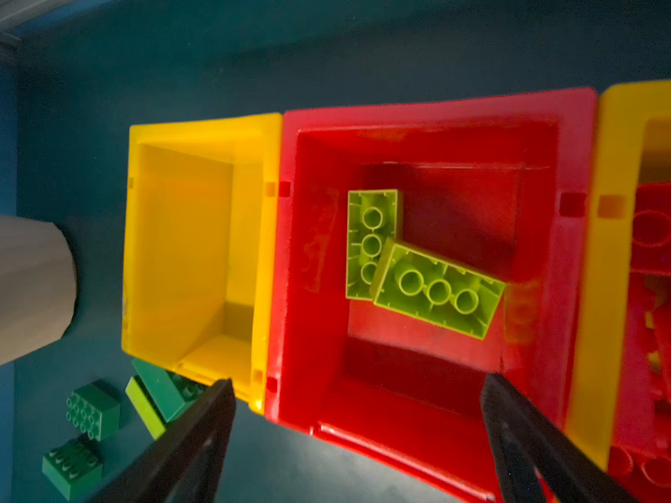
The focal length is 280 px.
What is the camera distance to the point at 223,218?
240 mm

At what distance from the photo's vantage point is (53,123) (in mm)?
379

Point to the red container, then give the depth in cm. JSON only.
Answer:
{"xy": [423, 109], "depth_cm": 10.6}

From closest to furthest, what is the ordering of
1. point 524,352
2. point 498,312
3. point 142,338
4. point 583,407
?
point 583,407
point 524,352
point 498,312
point 142,338

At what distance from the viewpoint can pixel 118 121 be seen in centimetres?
31.7

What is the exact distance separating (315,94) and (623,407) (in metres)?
0.229

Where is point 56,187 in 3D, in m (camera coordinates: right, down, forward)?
(-0.367, -0.080, 0.384)

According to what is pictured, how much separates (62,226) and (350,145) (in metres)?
0.437

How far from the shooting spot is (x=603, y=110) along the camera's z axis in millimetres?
80

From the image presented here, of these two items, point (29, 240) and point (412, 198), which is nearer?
point (412, 198)

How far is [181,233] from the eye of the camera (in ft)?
0.687

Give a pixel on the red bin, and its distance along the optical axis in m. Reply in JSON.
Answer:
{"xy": [318, 305], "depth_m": 0.162}

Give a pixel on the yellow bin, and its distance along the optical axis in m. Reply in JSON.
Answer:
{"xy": [611, 305], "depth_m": 0.083}

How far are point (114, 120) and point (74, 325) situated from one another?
9.88 inches

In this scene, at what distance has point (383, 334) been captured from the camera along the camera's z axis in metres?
0.193

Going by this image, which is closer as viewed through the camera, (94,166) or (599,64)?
(599,64)

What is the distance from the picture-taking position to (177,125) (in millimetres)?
167

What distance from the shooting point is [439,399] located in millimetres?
177

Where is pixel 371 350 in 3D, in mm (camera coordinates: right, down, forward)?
(26, 62, 197)

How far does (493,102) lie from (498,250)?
3.39 inches
